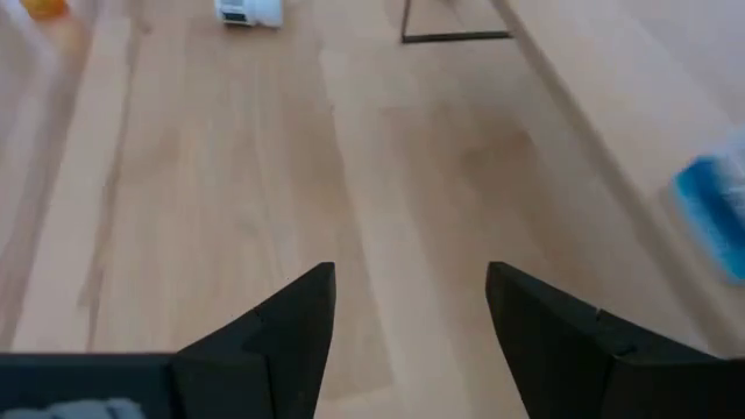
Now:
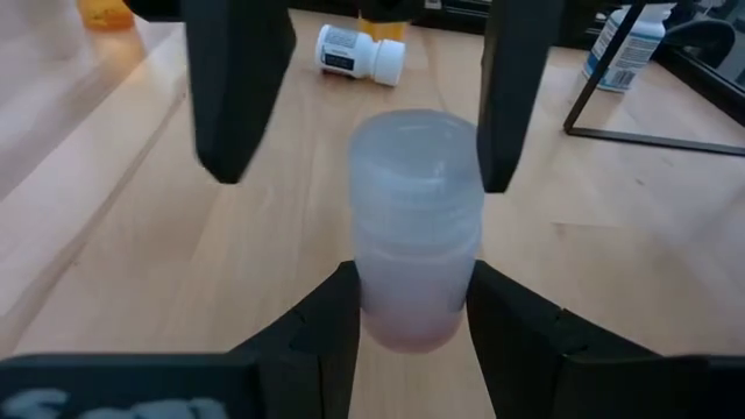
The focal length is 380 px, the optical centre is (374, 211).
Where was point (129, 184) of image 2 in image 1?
[127, 133]
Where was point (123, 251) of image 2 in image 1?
[141, 169]
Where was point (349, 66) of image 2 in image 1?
[243, 19]
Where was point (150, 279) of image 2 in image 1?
[160, 179]
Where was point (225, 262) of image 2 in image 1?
[195, 164]
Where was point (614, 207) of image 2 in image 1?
[420, 92]
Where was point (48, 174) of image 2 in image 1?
[77, 136]
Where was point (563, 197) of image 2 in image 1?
[390, 91]
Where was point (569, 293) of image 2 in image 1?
[381, 147]
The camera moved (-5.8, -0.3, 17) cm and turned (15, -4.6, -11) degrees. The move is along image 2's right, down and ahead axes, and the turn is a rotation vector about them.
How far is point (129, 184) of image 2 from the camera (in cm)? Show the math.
In image 1: (127, 133)
Lens distortion: small
Without the rotation = (127, 133) rotated by (-15, 4.6, 11) degrees = (184, 195)
Disparity in x = 184 - 129 = 55 px
Pixels from centre = 184 - 374 = -190 px
Depth = (focal length * move right - pixels from centre * move ahead) / disparity = (380 * (-5.8) - (-190) * 17) / 55 = (-2204 - (-3230)) / 55 = 1026 / 55 = 18.7 cm
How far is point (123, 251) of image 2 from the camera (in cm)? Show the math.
In image 1: (141, 169)
Lens distortion: small
Without the rotation = (141, 169) rotated by (-15, 4.6, 11) degrees = (185, 229)
Disparity in x = 185 - 123 = 62 px
Pixels from centre = 185 - 374 = -189 px
Depth = (focal length * move right - pixels from centre * move ahead) / disparity = (380 * (-5.8) - (-189) * 17) / 62 = (-2204 - (-3213)) / 62 = 1009 / 62 = 16.3 cm
